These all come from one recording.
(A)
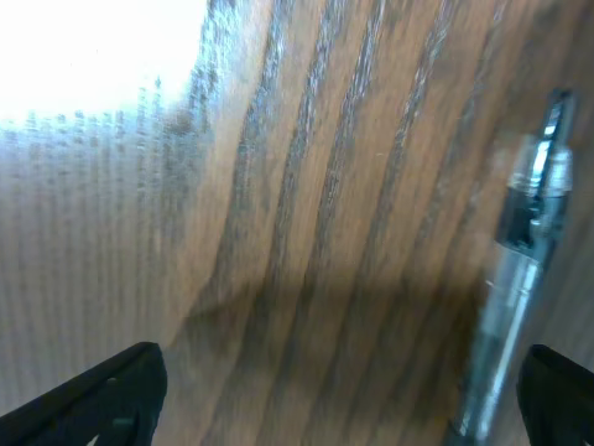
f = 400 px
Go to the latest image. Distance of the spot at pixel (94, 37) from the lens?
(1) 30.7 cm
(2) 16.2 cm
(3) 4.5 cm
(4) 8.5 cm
(4)
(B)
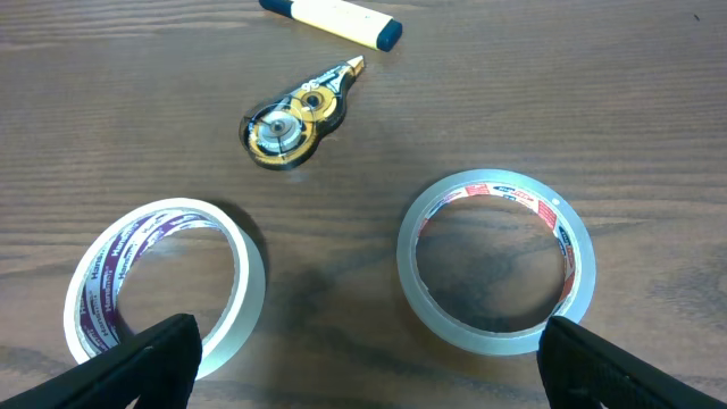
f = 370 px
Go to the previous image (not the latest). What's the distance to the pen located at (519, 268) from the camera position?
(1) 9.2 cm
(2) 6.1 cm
(1)
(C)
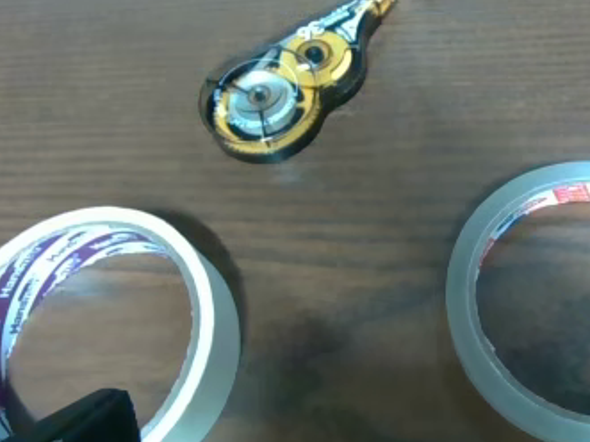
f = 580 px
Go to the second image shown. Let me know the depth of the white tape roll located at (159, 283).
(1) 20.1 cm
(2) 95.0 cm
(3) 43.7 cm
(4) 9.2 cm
(1)
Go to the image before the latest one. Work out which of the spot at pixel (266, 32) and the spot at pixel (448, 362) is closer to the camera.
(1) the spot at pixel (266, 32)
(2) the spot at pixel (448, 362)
(2)
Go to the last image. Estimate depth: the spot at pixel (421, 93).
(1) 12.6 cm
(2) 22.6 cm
(2)
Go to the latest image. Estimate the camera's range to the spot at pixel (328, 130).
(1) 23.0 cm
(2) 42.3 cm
(1)
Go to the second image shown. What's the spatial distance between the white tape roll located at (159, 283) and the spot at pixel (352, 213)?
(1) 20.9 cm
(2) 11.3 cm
(2)
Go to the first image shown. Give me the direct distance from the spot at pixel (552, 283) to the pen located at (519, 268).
1.2 cm.
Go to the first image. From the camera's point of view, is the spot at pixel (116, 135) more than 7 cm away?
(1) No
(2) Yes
(2)
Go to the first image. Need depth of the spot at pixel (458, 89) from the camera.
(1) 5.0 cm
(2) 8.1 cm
(2)
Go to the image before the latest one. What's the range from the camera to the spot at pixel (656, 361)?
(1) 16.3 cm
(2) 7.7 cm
(1)
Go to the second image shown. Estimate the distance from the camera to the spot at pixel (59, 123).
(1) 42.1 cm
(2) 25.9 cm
(2)
